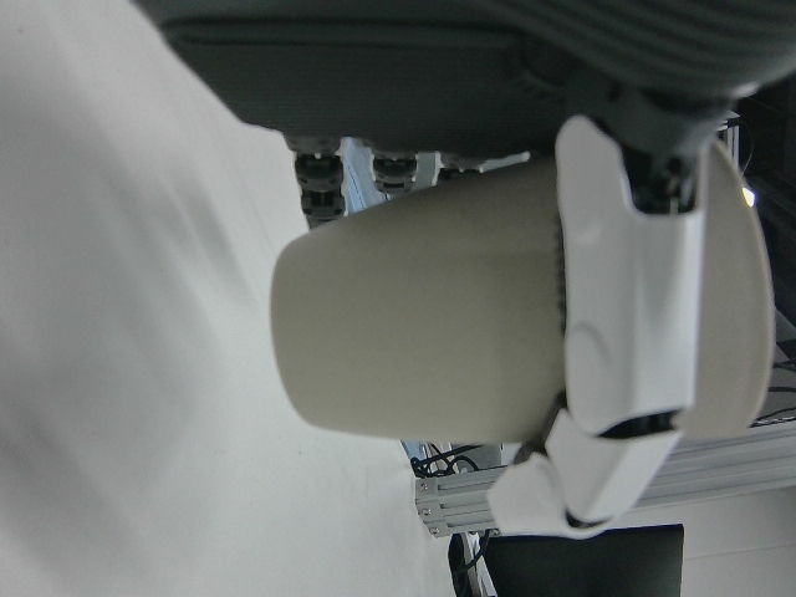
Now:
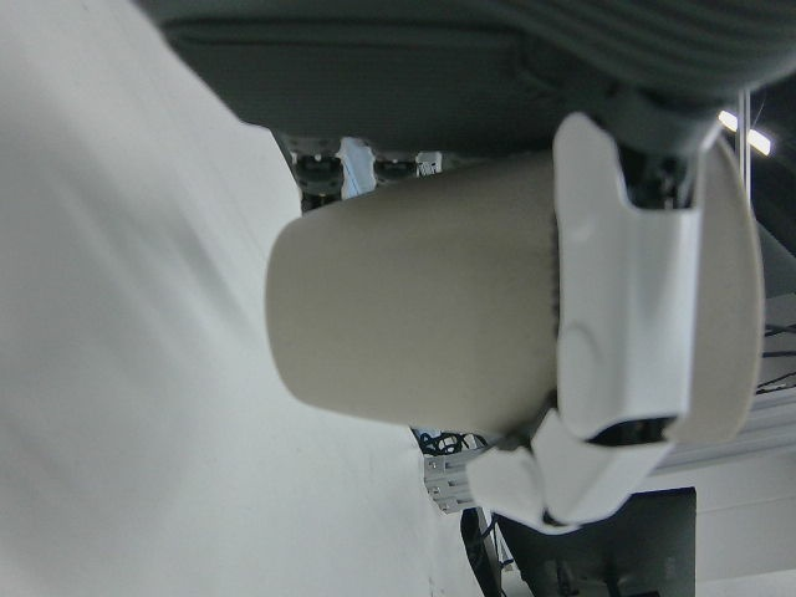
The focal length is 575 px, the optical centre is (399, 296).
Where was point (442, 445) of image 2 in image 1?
[432, 469]
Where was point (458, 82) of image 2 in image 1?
on the gripper
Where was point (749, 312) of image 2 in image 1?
moved
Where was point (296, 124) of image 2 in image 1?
on the gripper
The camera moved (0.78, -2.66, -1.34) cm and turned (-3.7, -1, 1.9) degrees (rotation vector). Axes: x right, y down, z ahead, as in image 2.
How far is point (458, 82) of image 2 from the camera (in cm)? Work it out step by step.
In image 1: it moves with the camera, so can't triangulate
Estimated depth ≈ 8.3 cm
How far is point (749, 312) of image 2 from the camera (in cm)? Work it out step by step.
In image 1: it moved, so can't triangulate
Estimated depth ≈ 9.4 cm
